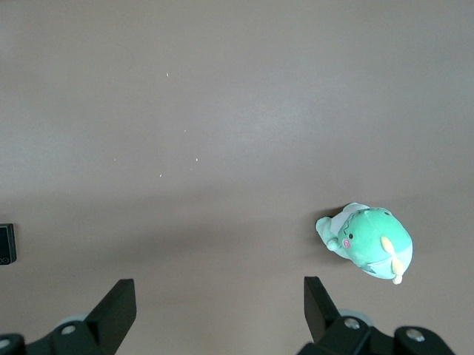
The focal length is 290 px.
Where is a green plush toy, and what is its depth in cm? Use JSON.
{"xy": [364, 234], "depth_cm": 42.9}
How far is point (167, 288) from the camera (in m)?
0.609
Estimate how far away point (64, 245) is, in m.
0.598
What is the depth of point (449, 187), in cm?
59.4
